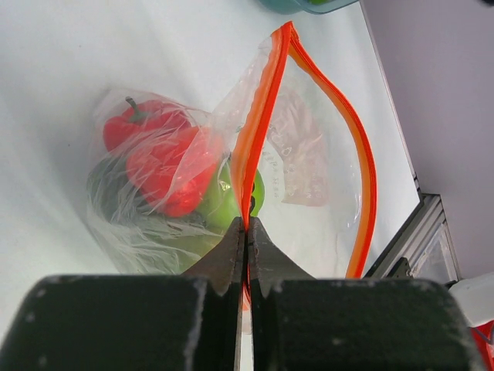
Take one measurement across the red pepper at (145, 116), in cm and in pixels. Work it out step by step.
True size ~ 8.3 cm
Endpoints: (103, 132), (176, 105)
Apparent size = sqrt((176 - 103)**2 + (132 - 105)**2) = 78 px
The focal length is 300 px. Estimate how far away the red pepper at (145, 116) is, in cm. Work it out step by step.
Distance from the camera = focal length * true size / apparent size = 300 * 8.3 / 78 = 31.9 cm
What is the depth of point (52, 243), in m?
0.282
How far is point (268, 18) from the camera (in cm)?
43.2
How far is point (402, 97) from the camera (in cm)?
67.0
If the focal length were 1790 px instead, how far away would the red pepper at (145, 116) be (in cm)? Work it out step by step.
Distance from the camera = focal length * true size / apparent size = 1790 * 8.3 / 78 = 190.5 cm
